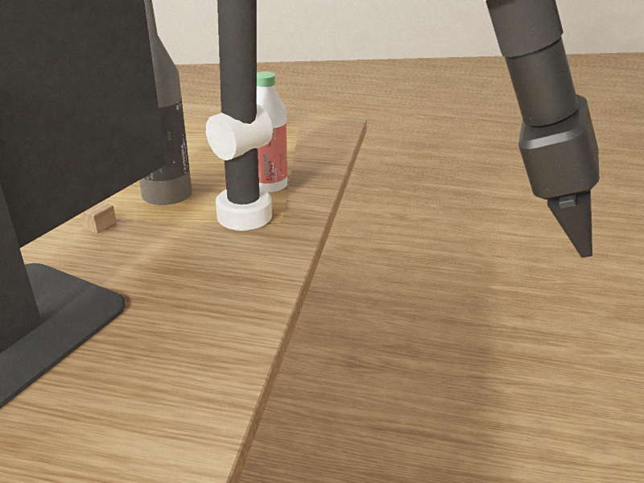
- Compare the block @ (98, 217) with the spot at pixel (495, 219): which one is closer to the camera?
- The block @ (98, 217)
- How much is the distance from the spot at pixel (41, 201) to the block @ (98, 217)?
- Roughly 18cm
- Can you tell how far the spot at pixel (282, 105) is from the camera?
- Roughly 90cm
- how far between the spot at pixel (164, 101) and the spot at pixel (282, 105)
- Roughly 17cm
